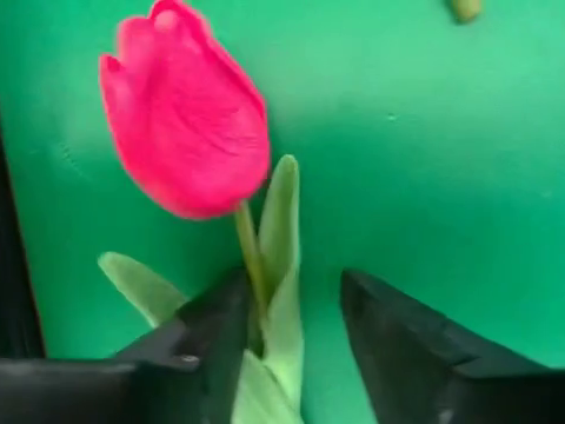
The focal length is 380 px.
claw tip to the stem located at <244, 222> distance: 25 mm
the red tulip located at <184, 101> relative to gripper: left by 24 mm, up by 51 mm, back by 17 mm
